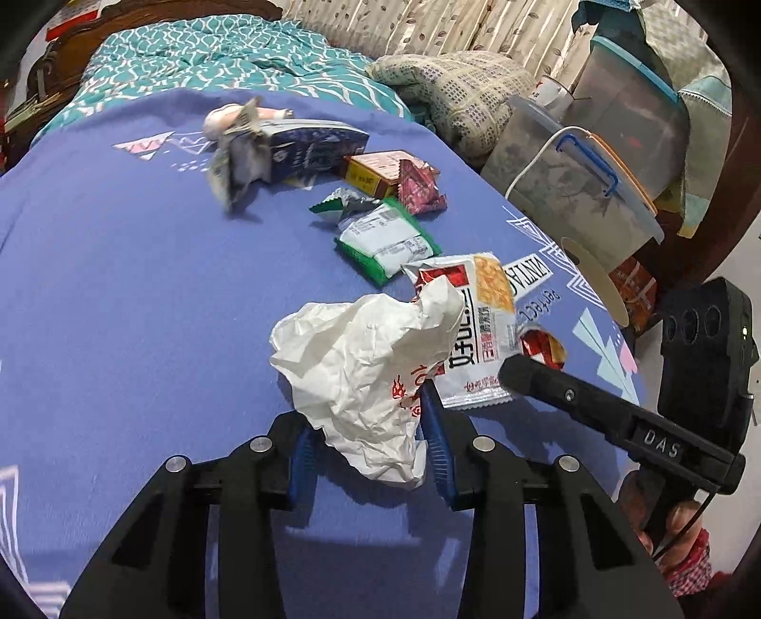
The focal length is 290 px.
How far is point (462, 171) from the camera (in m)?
0.424
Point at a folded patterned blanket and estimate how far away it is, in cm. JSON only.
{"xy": [456, 90], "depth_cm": 50.1}
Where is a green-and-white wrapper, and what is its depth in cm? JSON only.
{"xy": [385, 238], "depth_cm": 19.8}
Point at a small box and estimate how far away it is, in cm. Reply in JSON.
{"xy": [375, 172], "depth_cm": 23.9}
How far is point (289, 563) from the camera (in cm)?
8.1
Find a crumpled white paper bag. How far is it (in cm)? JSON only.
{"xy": [361, 362], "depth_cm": 9.2}
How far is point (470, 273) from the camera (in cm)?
14.8
